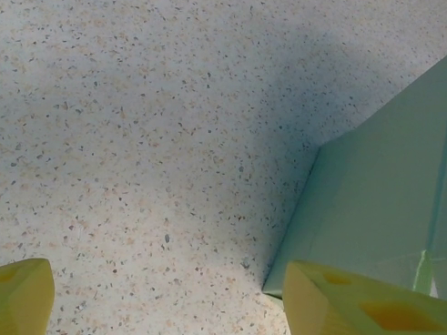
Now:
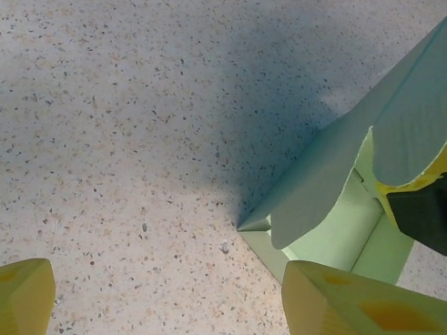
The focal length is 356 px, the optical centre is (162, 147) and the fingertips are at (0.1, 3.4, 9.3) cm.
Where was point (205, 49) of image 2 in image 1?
[232, 63]
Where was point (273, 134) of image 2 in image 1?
[297, 150]
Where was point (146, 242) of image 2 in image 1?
[168, 253]
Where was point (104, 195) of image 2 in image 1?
[128, 204]
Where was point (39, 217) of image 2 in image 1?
[65, 223]
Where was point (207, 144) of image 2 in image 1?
[231, 157]
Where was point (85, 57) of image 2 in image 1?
[115, 68]
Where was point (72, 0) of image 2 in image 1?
[104, 12]
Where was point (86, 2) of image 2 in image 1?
[118, 14]
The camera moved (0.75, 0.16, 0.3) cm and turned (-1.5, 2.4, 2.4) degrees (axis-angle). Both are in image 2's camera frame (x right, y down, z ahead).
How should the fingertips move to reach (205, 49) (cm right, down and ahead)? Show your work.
Match in image 1: (232, 63)
Lens distortion: small
With the camera's turn undone = (232, 63) rotated by (1.5, -2.4, -2.4) degrees = (213, 51)
Disparity in x = 213 − 205 = 8 px, too small to triangulate
Depth by eye ≈ 31.3 cm
Right of the camera = (x − centre x) × depth / focal length = (205 − 162) × 31.3 / 356 = 3.8 cm
Down from the camera = (y − centre y) × depth / focal length = (49 − 147) × 31.3 / 356 = -8.6 cm
Offset = (right, down, depth) − fingertips = (3.8, -8.6, 31.3) − (0.1, 3.4, 9.3) = (3.7, -12.0, 22.0) cm
Between the fingers? no
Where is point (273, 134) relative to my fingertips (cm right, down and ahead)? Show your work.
Match in image 1: (297, 150)
Lens distortion: small
With the camera's turn undone = (297, 150) rotated by (1.5, -2.4, -2.4) degrees = (280, 135)
Disparity in x = 280 − 273 = 7 px, too small to triangulate
Depth by eye ≈ 31.5 cm
Right of the camera = (x − centre x) × depth / focal length = (273 − 162) × 31.5 / 356 = 9.8 cm
Down from the camera = (y − centre y) × depth / focal length = (134 − 147) × 31.5 / 356 = -1.2 cm
Offset = (right, down, depth) − fingertips = (9.8, -1.2, 31.5) − (0.1, 3.4, 9.3) = (9.7, -4.6, 22.2) cm
Between the fingers? no
